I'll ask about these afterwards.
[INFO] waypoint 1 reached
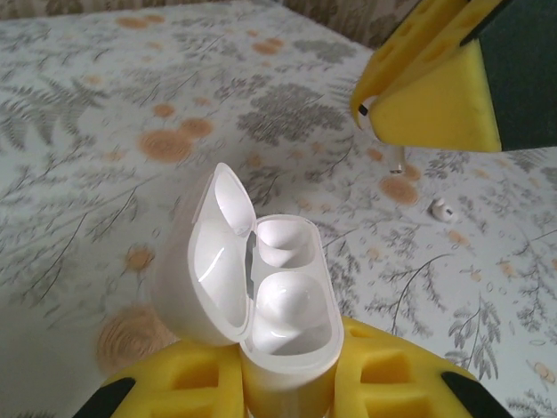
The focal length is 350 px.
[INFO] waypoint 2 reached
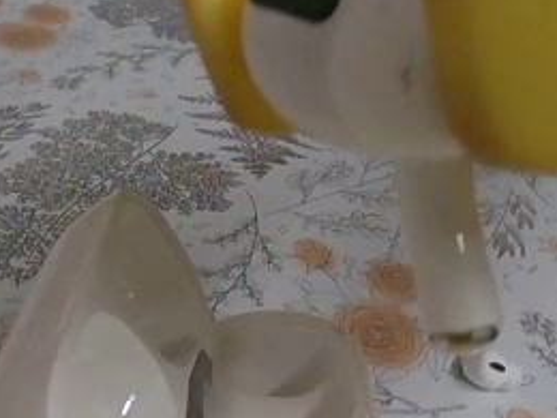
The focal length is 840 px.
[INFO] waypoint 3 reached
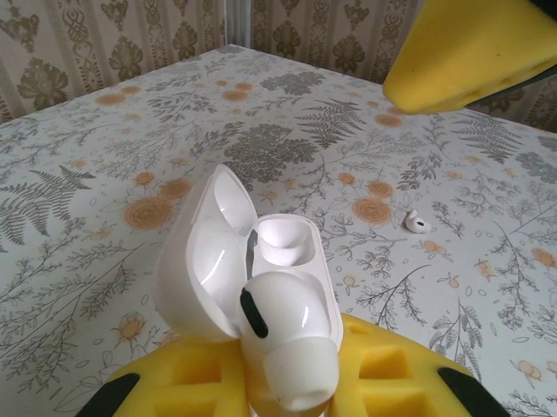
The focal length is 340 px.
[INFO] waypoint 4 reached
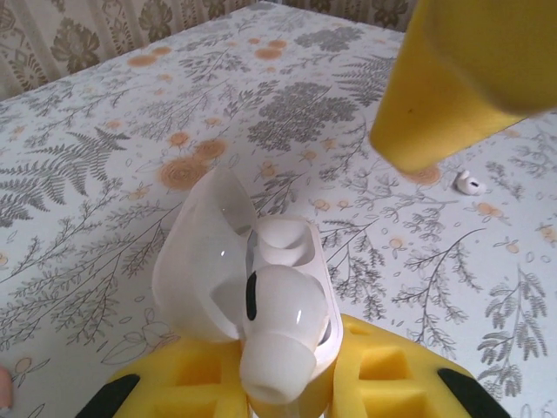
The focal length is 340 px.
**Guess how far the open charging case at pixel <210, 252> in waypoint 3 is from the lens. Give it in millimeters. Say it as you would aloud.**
Seventy-one millimetres.

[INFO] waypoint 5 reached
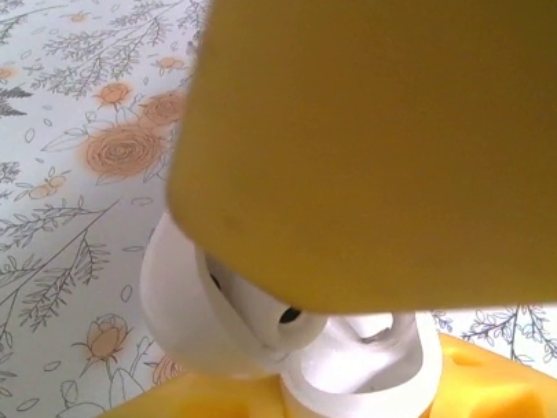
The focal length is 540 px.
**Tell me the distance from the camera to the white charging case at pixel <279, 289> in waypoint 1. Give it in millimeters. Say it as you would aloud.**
Eighty-two millimetres.

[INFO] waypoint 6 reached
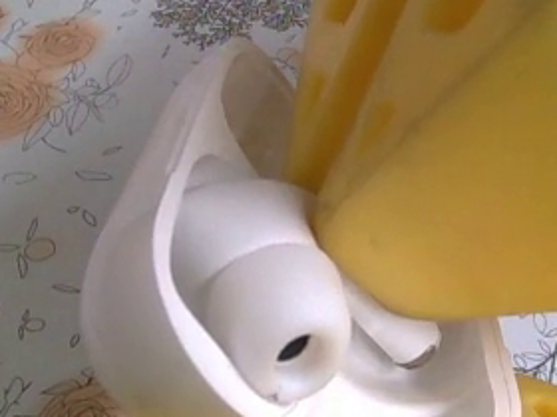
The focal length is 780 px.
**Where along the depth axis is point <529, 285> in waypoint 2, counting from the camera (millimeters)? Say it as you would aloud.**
Three hundred eighty-eight millimetres.

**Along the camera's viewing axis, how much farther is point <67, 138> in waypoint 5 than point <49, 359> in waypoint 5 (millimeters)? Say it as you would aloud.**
Ninety-two millimetres.

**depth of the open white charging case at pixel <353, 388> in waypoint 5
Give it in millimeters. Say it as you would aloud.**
Seventy-two millimetres.

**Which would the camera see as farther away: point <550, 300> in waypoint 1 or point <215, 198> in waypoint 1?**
Point <550, 300> in waypoint 1.

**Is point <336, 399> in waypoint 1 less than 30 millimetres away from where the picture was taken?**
No.

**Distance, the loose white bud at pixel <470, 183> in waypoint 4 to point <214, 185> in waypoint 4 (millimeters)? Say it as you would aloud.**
Two hundred seventy-five millimetres.

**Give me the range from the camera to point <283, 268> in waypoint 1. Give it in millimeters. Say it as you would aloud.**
Eighty-seven millimetres.

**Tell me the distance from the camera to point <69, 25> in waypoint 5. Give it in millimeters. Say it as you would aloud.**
Four hundred ten millimetres.

